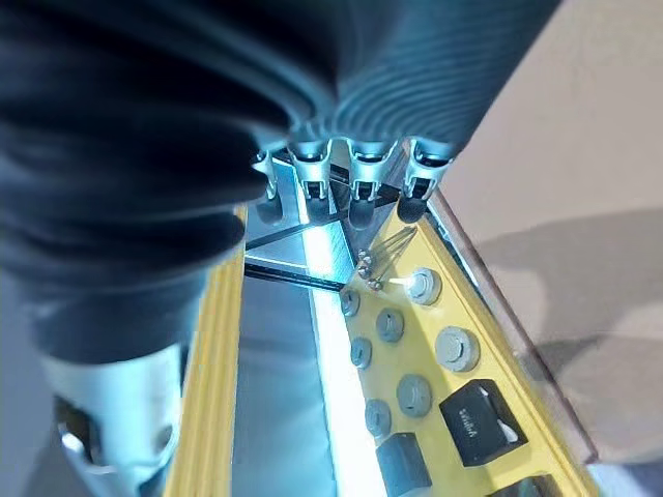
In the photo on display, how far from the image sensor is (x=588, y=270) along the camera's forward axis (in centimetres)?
17.9

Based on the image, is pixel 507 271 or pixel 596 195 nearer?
pixel 596 195

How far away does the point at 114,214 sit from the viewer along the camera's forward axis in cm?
5.2

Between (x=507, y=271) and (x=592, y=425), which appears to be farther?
(x=507, y=271)

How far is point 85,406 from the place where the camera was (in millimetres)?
64

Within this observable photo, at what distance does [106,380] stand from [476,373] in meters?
0.64

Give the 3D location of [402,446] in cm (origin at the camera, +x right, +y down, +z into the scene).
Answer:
(18.2, 37.8, 67.9)

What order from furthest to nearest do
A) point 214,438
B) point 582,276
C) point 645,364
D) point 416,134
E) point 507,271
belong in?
point 214,438 → point 507,271 → point 582,276 → point 645,364 → point 416,134

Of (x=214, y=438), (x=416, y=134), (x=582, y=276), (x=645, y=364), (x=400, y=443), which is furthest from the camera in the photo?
(x=400, y=443)

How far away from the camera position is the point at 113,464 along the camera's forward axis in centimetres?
6.9

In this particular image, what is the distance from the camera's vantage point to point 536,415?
492 millimetres

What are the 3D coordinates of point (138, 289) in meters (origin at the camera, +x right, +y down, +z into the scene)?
(-0.031, 0.004, 0.058)

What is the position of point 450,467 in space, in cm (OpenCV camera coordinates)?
(24.7, 37.0, 59.6)

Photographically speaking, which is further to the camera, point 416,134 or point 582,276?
point 582,276

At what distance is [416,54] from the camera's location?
69mm

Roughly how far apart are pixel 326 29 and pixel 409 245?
31.74 inches

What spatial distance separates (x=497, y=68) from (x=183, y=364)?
0.329ft

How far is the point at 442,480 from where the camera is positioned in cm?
60.6

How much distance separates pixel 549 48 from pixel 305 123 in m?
0.25

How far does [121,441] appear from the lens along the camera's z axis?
6.9cm

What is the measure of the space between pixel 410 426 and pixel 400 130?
0.75m

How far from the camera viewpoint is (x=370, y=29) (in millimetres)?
63
